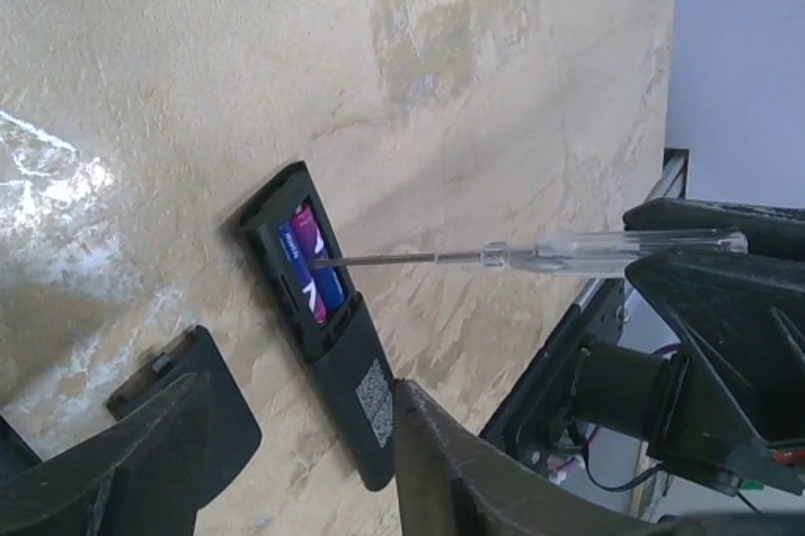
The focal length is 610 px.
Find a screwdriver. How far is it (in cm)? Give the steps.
Location: (593, 254)
Opposite edges: (311, 263), (747, 250)
Size in pixels = sqrt((747 - 311)**2 + (263 - 250)**2) = 436 px
Actual size ~ 13.1 cm
Depth = focal length * actual size / size in pixels = 610 * 13.1 / 436 = 18.3 cm
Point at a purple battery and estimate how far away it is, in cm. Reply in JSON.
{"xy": [289, 245], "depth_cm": 20.6}
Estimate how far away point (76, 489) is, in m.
0.080
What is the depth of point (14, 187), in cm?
14.6
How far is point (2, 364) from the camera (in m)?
0.153
